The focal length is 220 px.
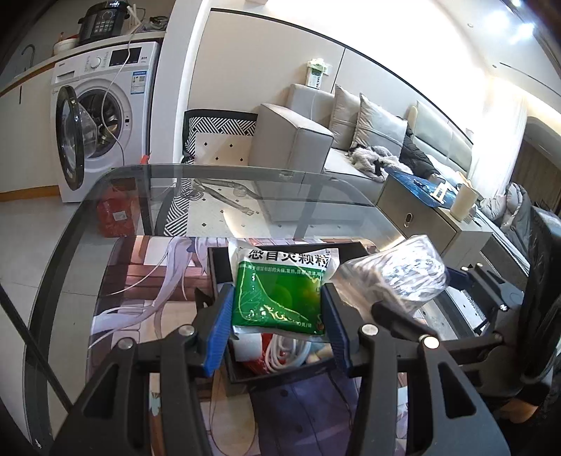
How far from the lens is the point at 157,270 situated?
9.08 inches

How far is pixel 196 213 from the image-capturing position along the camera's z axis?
34.7 cm

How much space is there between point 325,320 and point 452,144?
9.881ft

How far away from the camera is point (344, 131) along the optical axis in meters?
1.327

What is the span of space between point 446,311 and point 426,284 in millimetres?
263

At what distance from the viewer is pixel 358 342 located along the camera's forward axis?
0.072 metres

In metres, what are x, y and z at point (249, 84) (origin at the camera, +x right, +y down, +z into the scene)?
(-0.208, -1.035, 1.230)

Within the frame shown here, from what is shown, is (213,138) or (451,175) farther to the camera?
(451,175)

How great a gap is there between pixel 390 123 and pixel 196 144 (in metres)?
1.386

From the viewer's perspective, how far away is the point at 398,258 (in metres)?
0.154

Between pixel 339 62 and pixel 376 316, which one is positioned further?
pixel 339 62

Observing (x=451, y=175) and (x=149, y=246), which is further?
(x=451, y=175)

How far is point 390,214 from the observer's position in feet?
2.791

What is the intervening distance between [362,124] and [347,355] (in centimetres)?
147.8

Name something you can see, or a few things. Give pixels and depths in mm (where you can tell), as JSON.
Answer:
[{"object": "washing machine", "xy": [102, 116]}, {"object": "low cabinet", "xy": [421, 218], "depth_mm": 697}, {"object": "rope bag", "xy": [393, 274]}, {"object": "printed mat", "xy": [140, 281], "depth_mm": 212}, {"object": "round glass table", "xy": [245, 175]}, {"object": "black open box", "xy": [219, 270]}]

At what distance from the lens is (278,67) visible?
3.887ft

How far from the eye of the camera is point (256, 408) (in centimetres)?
14.3

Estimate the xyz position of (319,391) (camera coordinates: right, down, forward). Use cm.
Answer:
(3.9, 15.5, 16.7)
